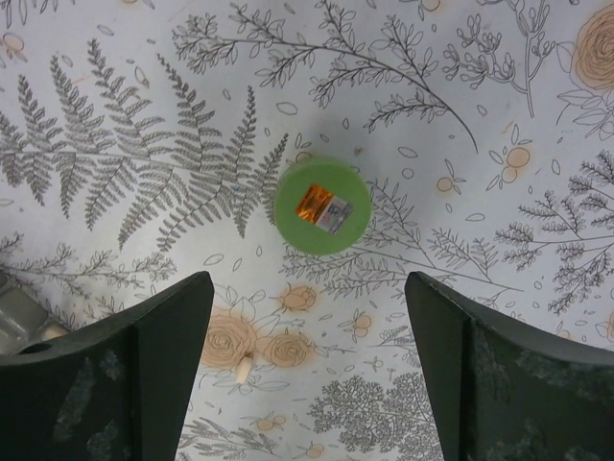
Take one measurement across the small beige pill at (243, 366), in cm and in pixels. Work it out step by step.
True size ≈ 1.8 cm
Edges: (237, 382), (248, 357)
Size in the image = √((248 - 237)² + (382 - 357)²) = 27 px
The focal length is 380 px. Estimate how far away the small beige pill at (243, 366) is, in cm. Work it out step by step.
Depth = focal length · true size / size in the image = 380 · 1.8 / 27 = 25.3 cm
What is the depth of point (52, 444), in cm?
6.3
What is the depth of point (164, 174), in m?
0.193
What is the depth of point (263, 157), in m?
0.194
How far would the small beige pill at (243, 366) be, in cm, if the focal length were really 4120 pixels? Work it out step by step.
Depth = focal length · true size / size in the image = 4120 · 1.8 / 27 = 274.7 cm
